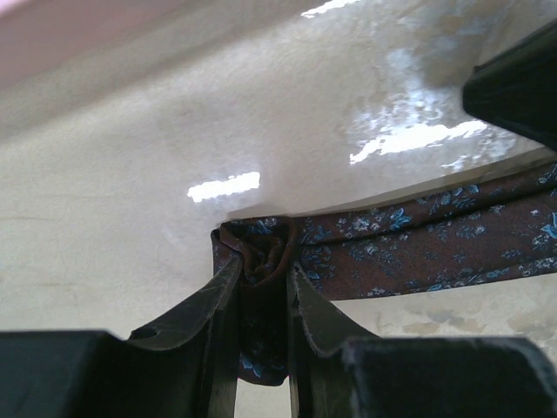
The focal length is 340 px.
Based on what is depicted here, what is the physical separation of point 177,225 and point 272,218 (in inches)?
2.00

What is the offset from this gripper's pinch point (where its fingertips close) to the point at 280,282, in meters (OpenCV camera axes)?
(0.007, 0.002, -0.022)

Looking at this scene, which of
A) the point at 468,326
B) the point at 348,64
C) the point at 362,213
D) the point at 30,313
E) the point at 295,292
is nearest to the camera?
the point at 295,292

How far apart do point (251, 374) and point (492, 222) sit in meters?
0.123

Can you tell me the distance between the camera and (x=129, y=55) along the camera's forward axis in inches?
5.68

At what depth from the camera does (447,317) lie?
0.605ft

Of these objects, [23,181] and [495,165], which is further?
[23,181]

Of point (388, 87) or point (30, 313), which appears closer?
point (388, 87)

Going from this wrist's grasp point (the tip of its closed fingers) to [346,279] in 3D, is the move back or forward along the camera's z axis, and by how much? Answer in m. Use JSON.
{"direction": "forward", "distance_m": 0.021}

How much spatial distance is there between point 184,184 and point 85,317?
118mm

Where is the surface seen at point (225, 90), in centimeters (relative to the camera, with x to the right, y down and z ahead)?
(-2.5, -5.3, 14.7)

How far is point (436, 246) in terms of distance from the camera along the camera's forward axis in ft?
0.521

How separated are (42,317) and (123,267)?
7.6cm

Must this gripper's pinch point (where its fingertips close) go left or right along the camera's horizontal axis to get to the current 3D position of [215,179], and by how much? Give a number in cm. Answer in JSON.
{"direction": "left", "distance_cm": 2.5}

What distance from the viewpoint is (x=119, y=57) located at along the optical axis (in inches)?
5.72

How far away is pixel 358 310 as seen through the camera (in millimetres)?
188

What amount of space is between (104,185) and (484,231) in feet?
0.607

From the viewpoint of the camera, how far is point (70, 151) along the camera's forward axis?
166 mm

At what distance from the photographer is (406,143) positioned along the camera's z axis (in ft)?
0.486

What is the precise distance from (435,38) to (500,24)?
0.077 ft

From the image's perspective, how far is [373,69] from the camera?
0.138m

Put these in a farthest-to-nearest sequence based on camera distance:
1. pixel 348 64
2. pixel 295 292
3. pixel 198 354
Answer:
1. pixel 348 64
2. pixel 295 292
3. pixel 198 354

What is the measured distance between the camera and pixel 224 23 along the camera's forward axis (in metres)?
0.136

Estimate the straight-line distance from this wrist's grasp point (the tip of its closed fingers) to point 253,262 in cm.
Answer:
0.8

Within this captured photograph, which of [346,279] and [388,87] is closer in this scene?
[388,87]

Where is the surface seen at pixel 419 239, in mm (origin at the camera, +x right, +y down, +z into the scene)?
(64, 13, 160)

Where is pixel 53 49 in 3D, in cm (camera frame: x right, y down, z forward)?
(-10.0, -7.1, 14.6)
